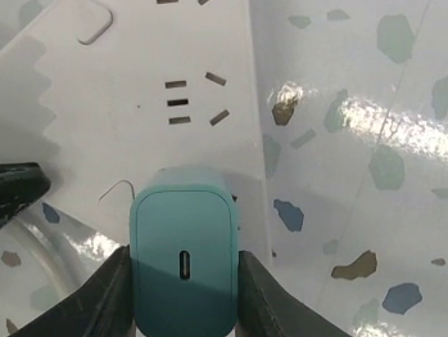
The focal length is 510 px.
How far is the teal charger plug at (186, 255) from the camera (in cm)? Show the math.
Actual size ≈ 2.7 cm
Endpoints: (131, 255), (238, 255)
Apparent size = 238 - 131 = 107 px
Depth = focal length * actual size / apparent size = 510 * 2.7 / 107 = 12.9 cm
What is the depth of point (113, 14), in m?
0.176
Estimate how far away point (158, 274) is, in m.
0.129
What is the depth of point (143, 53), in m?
0.177
